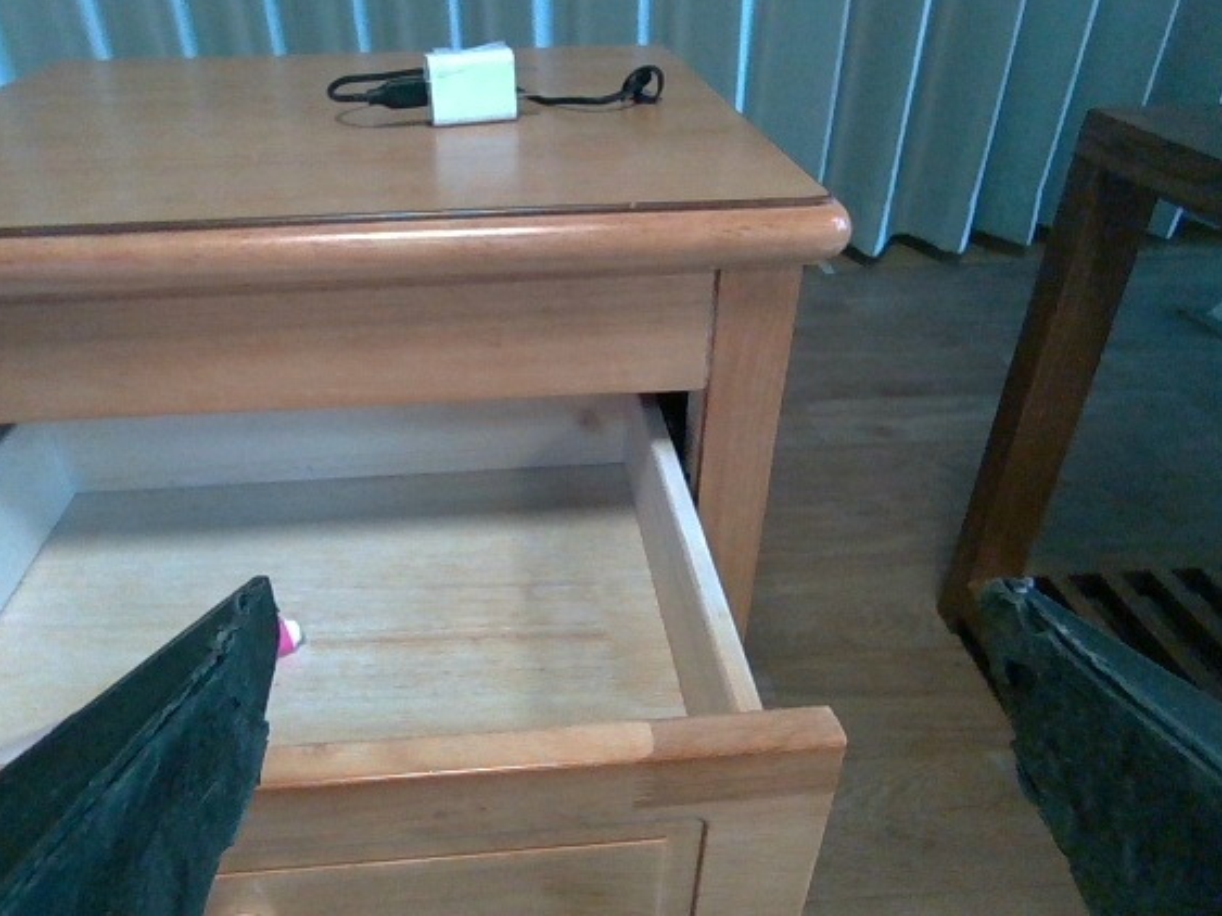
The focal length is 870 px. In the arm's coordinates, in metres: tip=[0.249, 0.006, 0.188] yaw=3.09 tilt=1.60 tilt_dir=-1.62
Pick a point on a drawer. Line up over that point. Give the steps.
Drawer: pixel (686, 589)
Where the gripper would land: below the picture
Offset right in the picture ≈ 0.045 m
Offset up in the picture ≈ 0.210 m
Picture right, in the arm's axes = (cos(yaw), sin(yaw)) = (cos(3.09), sin(3.09)) = (-0.999, 0.052)
Picture up, in the arm's axes = (-sin(yaw), cos(yaw)) = (-0.052, -0.999)
Move = offset right × picture right + offset up × picture up = 0.045 × (-0.999, 0.052) + 0.210 × (-0.052, -0.999) = (-0.056, -0.207) m
New position = tip + move = (0.249, 0.006) + (-0.056, -0.207) = (0.193, -0.201) m
Distance to move = √((-0.056)² + (-0.207)²) = 0.214 m
Already lined up (within 0.02 m)? 0.214 ≥ 0.02, so no
